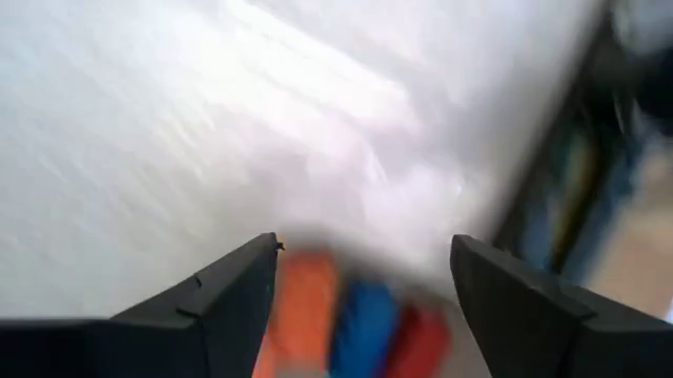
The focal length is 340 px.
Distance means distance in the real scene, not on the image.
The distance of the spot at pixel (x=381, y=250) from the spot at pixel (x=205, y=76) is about 6.3 in.
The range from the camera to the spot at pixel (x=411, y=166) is 9.2 in.
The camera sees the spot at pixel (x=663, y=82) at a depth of 7.7 in.
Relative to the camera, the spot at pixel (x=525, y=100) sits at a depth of 9.6 in.
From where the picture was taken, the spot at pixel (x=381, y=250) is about 9.2 in away.
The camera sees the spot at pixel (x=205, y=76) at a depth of 8.3 in.
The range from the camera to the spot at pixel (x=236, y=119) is 8.5 in.
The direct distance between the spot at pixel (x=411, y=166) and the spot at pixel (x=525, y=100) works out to 3.9 in.
